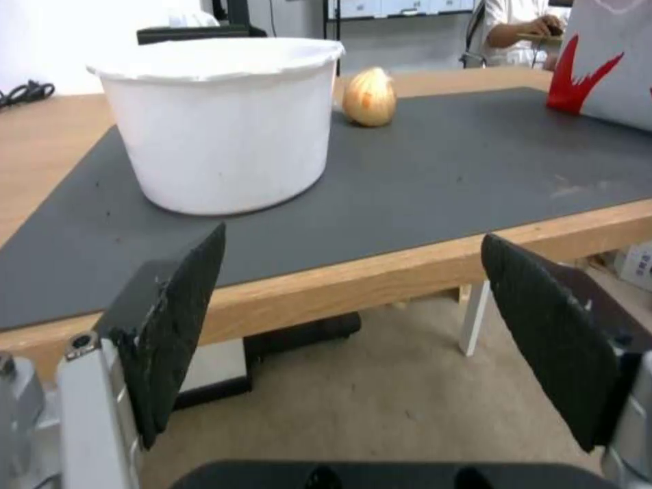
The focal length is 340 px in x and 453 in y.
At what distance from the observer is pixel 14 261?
0.25 metres

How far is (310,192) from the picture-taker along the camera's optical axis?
0.33m

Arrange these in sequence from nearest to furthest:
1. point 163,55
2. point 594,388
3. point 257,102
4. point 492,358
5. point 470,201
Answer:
1. point 594,388
2. point 257,102
3. point 470,201
4. point 163,55
5. point 492,358

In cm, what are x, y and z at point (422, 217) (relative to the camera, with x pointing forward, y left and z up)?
(29.3, -8.5, 1.8)

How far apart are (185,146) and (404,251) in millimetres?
179

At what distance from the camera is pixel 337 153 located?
406 millimetres

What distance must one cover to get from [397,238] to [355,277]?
5.0 centimetres

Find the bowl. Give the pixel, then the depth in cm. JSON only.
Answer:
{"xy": [223, 120], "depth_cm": 24.8}

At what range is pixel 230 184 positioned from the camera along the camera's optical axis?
0.28 meters

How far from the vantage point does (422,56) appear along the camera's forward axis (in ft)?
10.20

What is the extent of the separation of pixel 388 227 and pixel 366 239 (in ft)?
0.08

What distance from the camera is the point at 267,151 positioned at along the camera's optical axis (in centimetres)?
27.5

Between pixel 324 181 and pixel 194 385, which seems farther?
pixel 194 385

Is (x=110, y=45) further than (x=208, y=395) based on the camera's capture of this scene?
No

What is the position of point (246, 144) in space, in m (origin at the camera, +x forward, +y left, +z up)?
(0.264, 0.063, 0.059)

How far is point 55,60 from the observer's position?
26.57 inches

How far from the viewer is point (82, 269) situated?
0.784 feet

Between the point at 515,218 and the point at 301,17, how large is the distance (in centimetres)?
280.3
